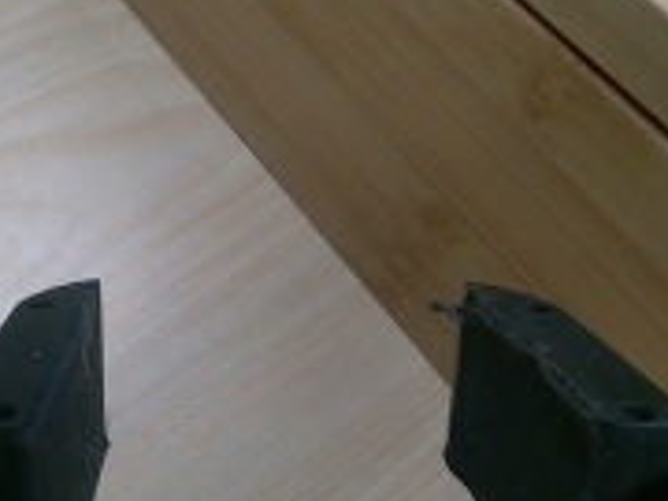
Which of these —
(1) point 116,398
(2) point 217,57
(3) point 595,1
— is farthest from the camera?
(2) point 217,57

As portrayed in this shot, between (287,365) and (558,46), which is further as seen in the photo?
(287,365)

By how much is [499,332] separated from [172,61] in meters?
0.137

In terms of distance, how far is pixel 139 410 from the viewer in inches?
5.84

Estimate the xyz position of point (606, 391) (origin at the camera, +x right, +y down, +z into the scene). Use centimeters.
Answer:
(2.4, 1.3, 7.7)

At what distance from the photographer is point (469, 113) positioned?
13.2 cm

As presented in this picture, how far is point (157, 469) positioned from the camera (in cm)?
14.3

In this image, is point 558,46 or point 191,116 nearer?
point 558,46

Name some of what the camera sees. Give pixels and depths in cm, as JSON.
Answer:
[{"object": "box wall", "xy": [543, 161], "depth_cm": 12.5}]

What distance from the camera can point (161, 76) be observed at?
0.638ft

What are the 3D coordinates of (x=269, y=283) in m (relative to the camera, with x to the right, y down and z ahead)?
(-0.014, 0.007, 0.170)

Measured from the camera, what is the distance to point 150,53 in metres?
0.198

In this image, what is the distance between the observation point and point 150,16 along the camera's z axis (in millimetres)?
198

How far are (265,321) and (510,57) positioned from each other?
72 millimetres

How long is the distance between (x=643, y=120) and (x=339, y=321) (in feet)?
0.253

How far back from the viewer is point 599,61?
11.1cm

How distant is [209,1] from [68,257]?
0.063 metres

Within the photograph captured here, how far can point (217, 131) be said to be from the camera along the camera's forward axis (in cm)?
18.9
